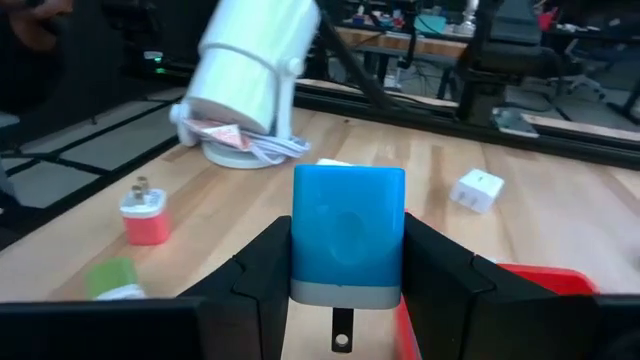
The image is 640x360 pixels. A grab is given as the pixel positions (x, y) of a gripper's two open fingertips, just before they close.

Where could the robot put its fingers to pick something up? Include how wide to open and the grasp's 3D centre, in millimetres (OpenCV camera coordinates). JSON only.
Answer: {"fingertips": [[107, 226], [182, 208]], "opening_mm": 53, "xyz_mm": [-134, 31, 253]}

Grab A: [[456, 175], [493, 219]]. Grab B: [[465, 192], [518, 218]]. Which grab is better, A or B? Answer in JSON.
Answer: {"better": "A", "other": "finger_hits_object"}

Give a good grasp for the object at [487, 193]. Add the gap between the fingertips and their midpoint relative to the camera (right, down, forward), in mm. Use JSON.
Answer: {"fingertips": [[451, 184], [504, 207]], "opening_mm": 56, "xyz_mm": [166, 19, 342]}

